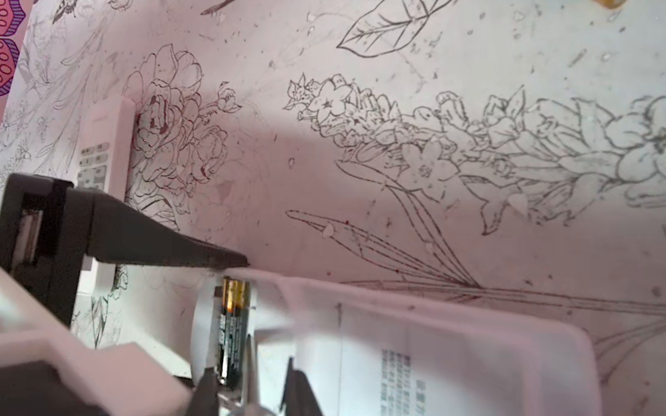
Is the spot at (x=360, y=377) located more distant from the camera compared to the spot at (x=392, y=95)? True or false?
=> false
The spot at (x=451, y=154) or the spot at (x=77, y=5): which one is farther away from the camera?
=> spot at (x=77, y=5)
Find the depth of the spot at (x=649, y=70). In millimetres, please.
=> 132
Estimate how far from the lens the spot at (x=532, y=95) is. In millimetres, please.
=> 146
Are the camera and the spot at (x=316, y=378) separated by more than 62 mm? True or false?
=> true
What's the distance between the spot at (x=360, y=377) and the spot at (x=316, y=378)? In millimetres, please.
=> 16
